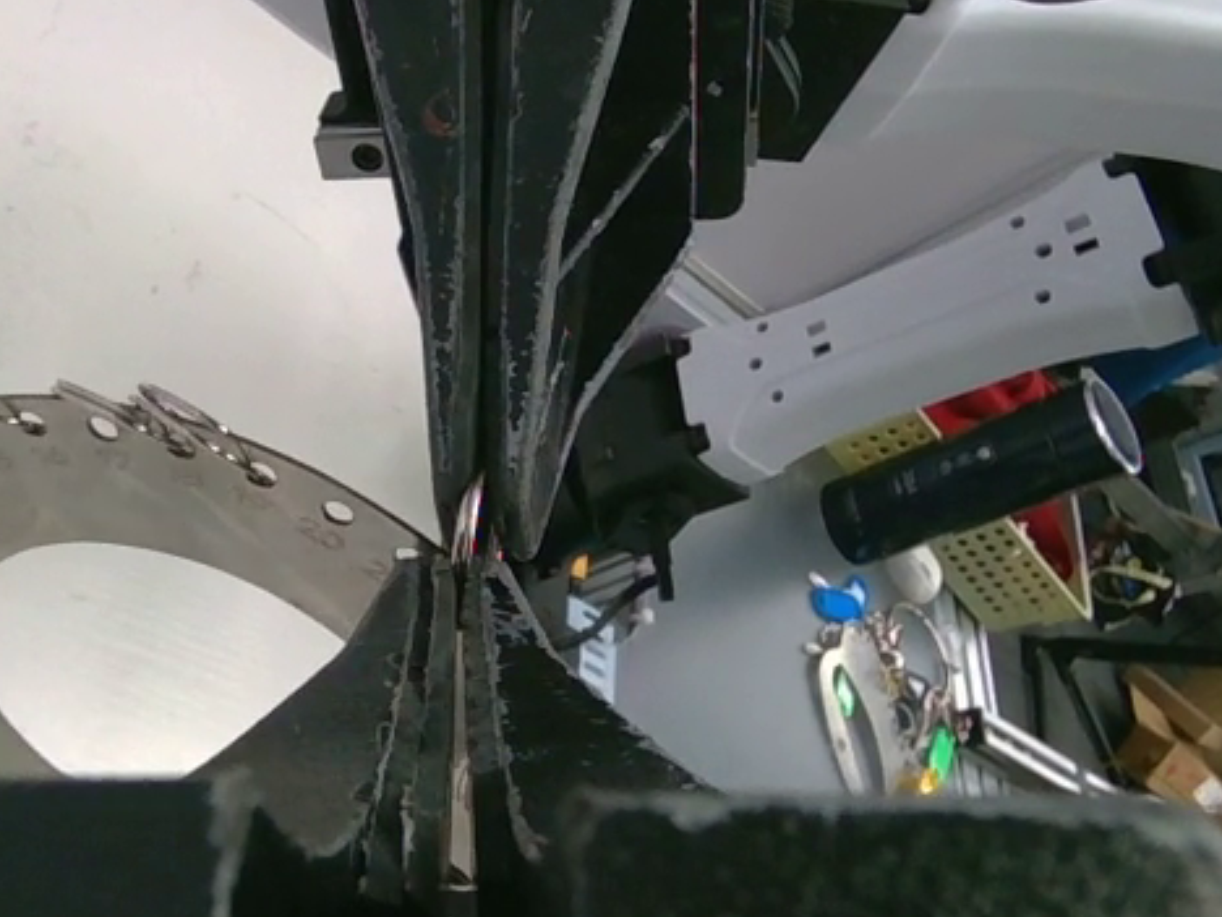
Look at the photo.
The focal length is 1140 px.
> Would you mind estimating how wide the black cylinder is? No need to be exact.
6 cm
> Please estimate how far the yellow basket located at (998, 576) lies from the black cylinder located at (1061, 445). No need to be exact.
22 cm
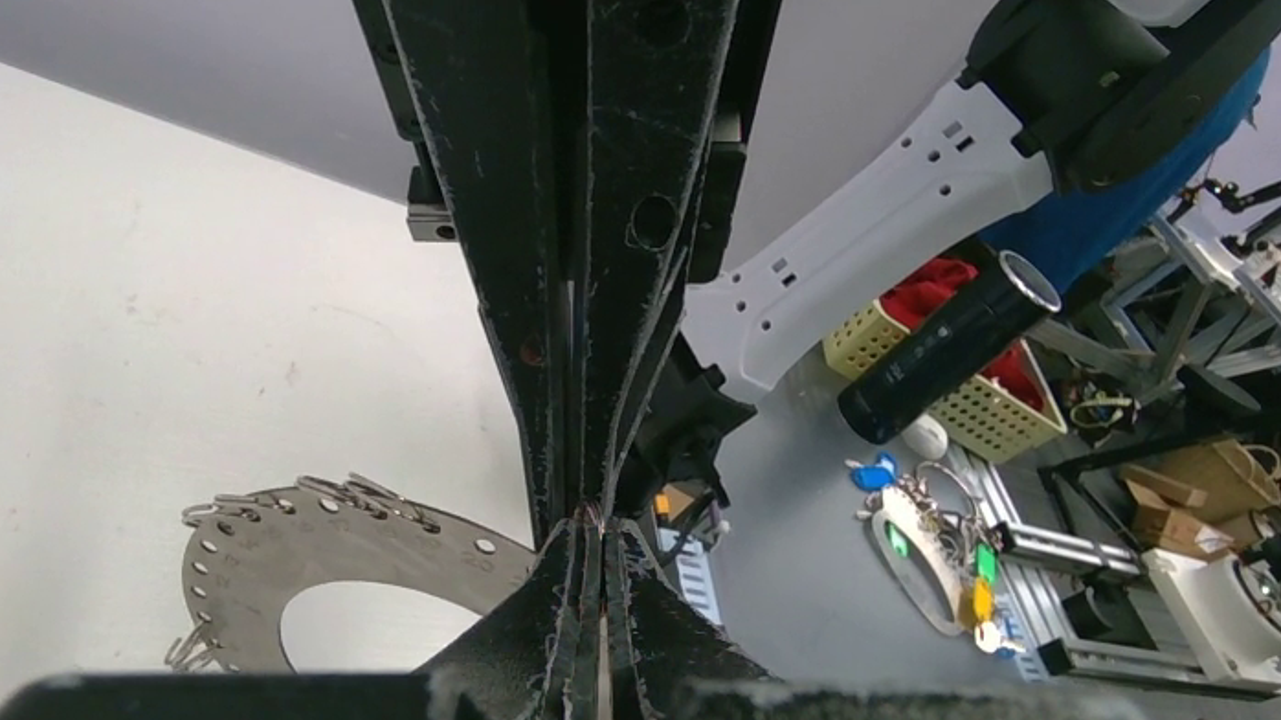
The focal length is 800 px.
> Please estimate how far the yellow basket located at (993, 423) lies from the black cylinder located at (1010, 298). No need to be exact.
23 cm
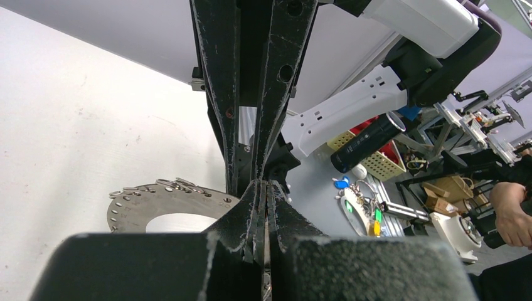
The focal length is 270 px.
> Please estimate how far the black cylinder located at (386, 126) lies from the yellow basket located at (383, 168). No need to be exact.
23 cm
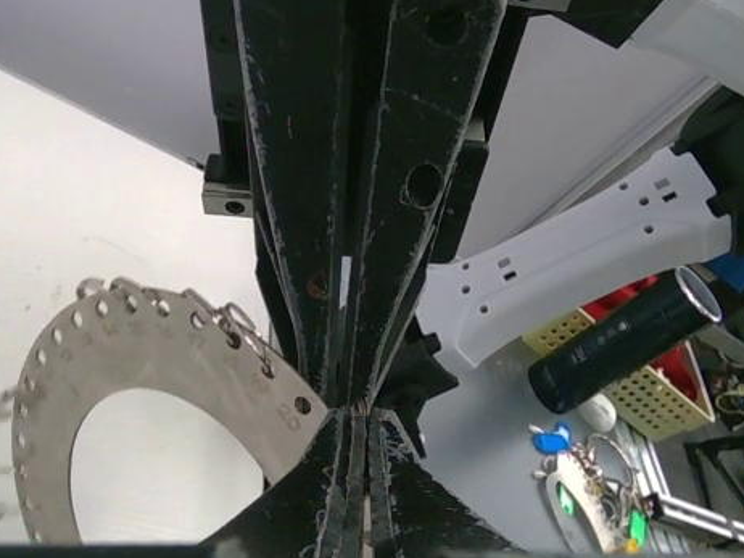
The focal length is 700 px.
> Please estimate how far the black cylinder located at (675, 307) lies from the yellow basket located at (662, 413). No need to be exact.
24 cm
